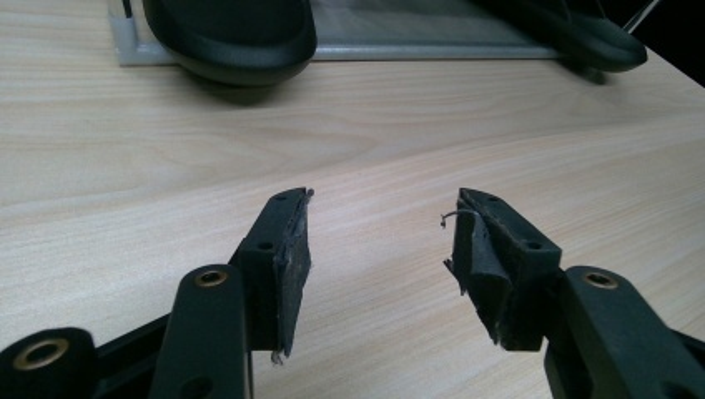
Which one is deeper in the image, pixel (x=17, y=221) or pixel (x=602, y=120)? Pixel (x=602, y=120)
If I'm looking through this camera, how far away is pixel (x=491, y=243)? 0.087 meters
Which has the larger distance to the camera, pixel (x=660, y=283) or pixel (x=414, y=243)? Pixel (x=660, y=283)
Give the 3D distance separating pixel (x=414, y=243) and pixel (x=491, y=243). 0.093 meters
Along the viewing direction, how far away is pixel (x=155, y=323)? 0.069 meters
For this image, determine the depth of pixel (x=90, y=197). 0.149 meters
distance from pixel (x=17, y=221) to pixel (x=155, y=323)? 0.112 meters
